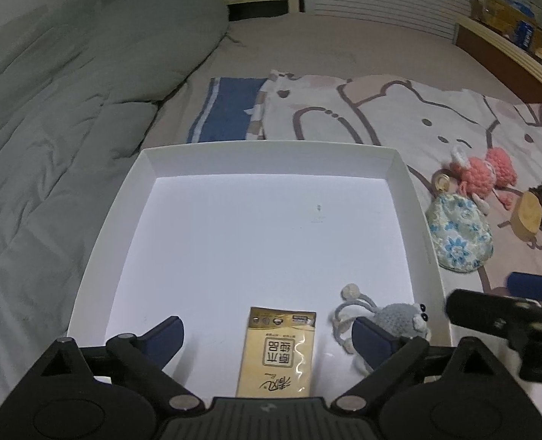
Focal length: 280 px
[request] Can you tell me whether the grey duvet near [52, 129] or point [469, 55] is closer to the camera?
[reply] The grey duvet near [52, 129].
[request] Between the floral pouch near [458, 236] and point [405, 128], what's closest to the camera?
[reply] The floral pouch near [458, 236].
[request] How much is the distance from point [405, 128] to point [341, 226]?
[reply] Roughly 23.7 cm.
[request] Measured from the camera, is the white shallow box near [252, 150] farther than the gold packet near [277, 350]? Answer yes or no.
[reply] Yes.
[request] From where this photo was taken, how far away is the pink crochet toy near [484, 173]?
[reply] Roughly 29.1 cm.
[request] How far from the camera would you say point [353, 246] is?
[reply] Roughly 28.1 cm.
